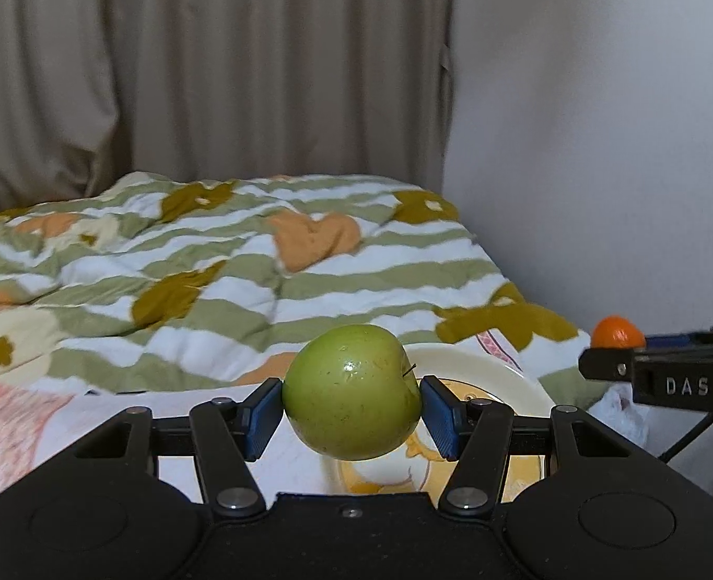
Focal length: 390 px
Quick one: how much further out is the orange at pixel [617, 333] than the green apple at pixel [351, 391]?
Approx. 5.9 centimetres
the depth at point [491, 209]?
Approx. 109.1 centimetres
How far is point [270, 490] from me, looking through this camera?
Approx. 25.4 centimetres
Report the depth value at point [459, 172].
Approx. 122.1 centimetres
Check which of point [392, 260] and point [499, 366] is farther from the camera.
Point [392, 260]
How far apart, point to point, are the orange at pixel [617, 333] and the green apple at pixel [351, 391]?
Approx. 16.1 centimetres
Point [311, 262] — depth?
Approx. 83.1 centimetres
